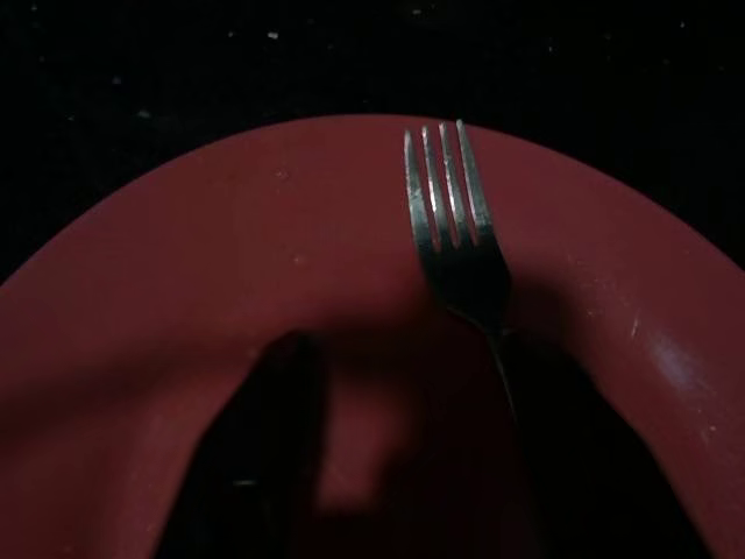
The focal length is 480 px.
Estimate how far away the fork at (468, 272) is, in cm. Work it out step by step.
True size: about 1.8 cm
Opposite edges: (430, 284), (504, 262)
Size in pixels = sqrt((504 - 430)^2 + (284 - 262)^2) = 77 px
Depth = focal length * true size / size in pixels = 480 * 1.8 / 77 = 11.2 cm
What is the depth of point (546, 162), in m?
0.12
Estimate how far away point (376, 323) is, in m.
0.11
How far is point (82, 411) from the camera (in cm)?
9.2
